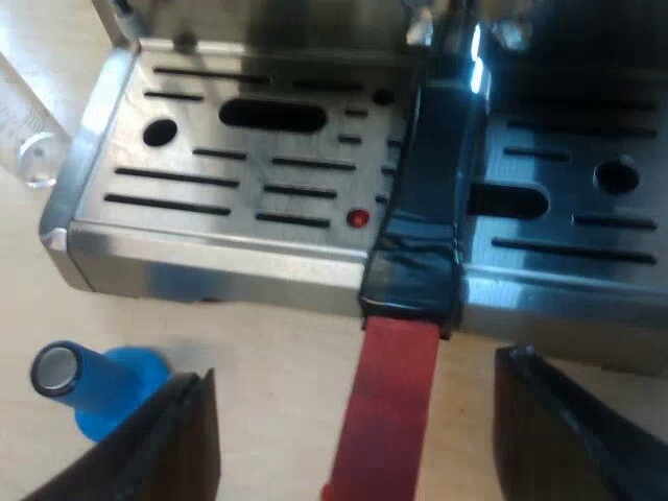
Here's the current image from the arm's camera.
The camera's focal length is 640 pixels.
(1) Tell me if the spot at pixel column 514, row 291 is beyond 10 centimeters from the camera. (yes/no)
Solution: Yes.
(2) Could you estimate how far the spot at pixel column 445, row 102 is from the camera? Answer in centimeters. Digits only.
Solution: 18.8
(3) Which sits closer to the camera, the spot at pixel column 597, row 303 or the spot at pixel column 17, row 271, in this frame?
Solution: spot at pixel column 597, row 303
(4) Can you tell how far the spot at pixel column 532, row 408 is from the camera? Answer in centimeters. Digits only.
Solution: 9.8
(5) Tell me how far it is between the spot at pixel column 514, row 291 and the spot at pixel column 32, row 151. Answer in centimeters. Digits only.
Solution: 28.3
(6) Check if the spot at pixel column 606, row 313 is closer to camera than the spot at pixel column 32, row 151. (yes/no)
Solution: Yes.
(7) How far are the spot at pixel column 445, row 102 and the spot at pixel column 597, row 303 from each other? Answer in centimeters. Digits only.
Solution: 12.5
